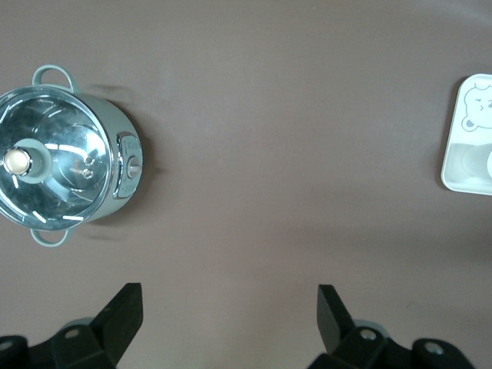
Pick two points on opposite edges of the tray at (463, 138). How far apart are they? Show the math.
True size: about 21.4 cm
Edge pixels: (466, 79), (466, 192)
Apparent size = 192 - 79 = 113 px
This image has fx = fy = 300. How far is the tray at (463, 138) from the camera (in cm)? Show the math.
Distance = focal length * true size / apparent size = 300 * 21.4 / 113 = 56.8 cm
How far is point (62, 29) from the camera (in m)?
0.59
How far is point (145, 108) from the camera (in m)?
0.60
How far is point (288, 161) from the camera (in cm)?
60.1
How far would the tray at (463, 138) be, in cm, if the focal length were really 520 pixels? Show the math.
Distance = focal length * true size / apparent size = 520 * 21.4 / 113 = 98.5 cm
